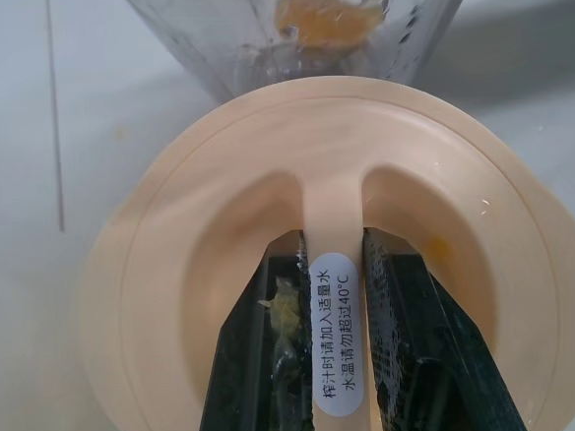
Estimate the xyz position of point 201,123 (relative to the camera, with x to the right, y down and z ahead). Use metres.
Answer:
(-0.025, -0.027, 0.114)

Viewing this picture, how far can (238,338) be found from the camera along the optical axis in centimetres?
6.4

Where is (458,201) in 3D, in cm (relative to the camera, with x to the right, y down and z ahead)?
(4.6, -0.4, 10.4)

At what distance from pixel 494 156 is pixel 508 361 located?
5.4cm

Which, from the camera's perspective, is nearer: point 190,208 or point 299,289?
point 299,289

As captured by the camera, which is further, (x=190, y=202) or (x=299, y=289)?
(x=190, y=202)

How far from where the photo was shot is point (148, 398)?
97 millimetres

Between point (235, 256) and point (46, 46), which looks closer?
point (235, 256)

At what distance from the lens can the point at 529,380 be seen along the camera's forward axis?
9.0cm

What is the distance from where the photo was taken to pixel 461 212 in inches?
4.08

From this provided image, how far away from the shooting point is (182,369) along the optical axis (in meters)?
0.10

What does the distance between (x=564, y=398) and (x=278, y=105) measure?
0.10 metres

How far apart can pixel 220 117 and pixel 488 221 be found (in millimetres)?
80

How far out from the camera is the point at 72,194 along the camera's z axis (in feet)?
0.82

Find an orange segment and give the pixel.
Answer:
(320, 18)

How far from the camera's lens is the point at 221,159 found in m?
0.11

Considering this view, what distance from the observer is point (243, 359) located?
0.06 meters
